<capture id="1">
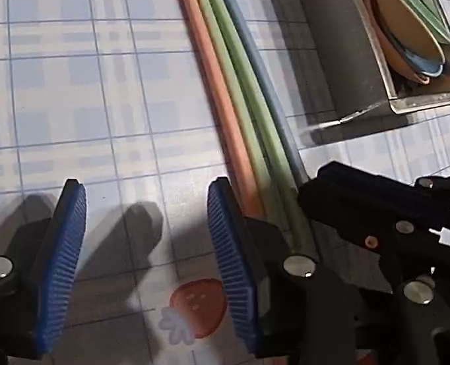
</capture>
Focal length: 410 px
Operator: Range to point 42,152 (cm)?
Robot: 13.3 centimetres
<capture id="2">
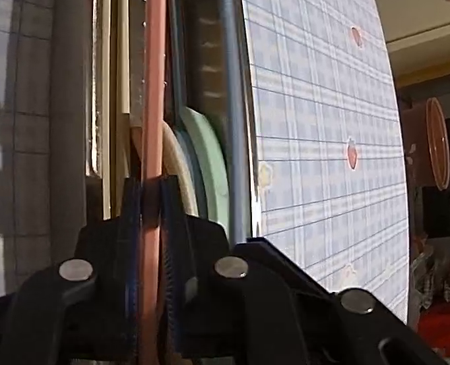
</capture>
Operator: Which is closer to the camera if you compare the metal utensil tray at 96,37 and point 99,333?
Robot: point 99,333
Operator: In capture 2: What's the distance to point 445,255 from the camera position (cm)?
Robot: 315.1 centimetres
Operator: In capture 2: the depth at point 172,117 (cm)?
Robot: 20.8 centimetres
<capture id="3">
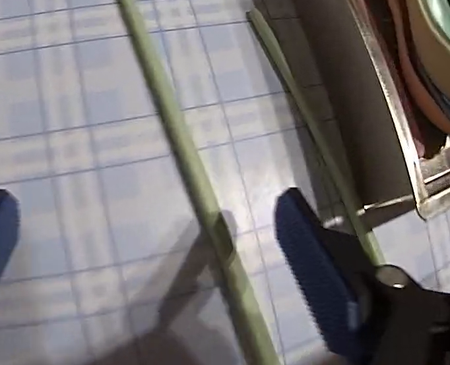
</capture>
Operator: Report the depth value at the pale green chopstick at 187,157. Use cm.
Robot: 14.7 centimetres
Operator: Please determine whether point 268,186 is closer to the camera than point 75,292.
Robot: no
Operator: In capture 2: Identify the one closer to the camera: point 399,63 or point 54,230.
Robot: point 54,230
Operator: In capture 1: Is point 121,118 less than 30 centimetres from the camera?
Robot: yes
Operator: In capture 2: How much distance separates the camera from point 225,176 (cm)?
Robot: 19.6 centimetres
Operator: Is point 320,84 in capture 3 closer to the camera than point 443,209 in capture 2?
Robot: yes
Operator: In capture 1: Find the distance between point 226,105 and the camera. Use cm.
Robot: 16.7 centimetres
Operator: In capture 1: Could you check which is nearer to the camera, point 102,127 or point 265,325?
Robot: point 265,325
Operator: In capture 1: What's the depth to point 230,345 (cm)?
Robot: 15.8 centimetres
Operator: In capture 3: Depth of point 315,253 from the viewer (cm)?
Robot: 10.0 centimetres
